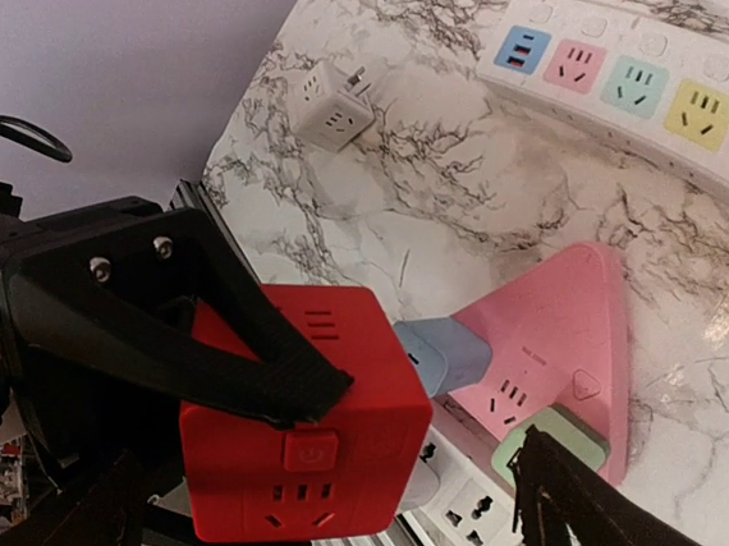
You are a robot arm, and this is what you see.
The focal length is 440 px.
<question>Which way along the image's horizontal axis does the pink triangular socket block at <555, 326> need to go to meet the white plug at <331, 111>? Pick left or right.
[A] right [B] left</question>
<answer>B</answer>
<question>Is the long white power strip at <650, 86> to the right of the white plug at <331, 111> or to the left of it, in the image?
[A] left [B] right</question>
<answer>B</answer>
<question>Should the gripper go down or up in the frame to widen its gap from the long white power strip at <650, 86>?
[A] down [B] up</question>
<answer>A</answer>
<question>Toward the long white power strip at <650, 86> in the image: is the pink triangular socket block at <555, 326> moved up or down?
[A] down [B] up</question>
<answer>B</answer>
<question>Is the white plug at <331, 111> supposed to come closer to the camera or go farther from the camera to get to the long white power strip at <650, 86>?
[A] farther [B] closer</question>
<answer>B</answer>
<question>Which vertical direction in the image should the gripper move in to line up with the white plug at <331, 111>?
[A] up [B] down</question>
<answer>A</answer>
